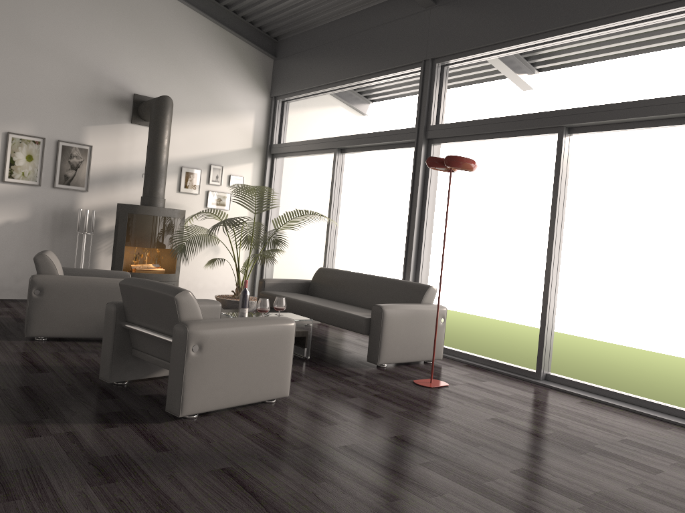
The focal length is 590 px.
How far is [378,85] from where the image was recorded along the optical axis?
931 cm

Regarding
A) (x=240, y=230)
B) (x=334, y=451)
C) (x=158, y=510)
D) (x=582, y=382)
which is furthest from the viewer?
(x=240, y=230)

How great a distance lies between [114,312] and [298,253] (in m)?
5.67

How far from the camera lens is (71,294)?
4936 millimetres

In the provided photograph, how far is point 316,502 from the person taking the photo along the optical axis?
2.42 meters

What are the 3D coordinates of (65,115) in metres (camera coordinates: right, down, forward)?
(-3.34, -1.42, 7.16)

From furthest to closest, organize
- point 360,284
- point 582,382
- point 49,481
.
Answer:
point 360,284 > point 582,382 > point 49,481

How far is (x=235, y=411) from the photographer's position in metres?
3.52

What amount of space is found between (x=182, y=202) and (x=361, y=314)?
12.8ft

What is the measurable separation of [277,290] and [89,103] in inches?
132

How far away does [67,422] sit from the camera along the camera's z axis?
3.07m

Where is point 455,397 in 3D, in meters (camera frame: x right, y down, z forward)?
(0.82, 1.20, 4.32)

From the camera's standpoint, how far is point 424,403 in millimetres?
4078

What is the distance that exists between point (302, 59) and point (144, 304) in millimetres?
5530

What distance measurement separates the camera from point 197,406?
3283 millimetres

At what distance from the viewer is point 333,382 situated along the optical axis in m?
4.43

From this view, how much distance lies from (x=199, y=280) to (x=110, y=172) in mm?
1903

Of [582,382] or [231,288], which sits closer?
[582,382]

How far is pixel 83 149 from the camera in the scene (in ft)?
23.9

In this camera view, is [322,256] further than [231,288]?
Yes

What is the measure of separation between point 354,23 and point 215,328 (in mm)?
5213

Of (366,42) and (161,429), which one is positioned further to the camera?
(366,42)

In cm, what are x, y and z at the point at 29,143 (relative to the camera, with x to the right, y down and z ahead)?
(-366, -106, 692)
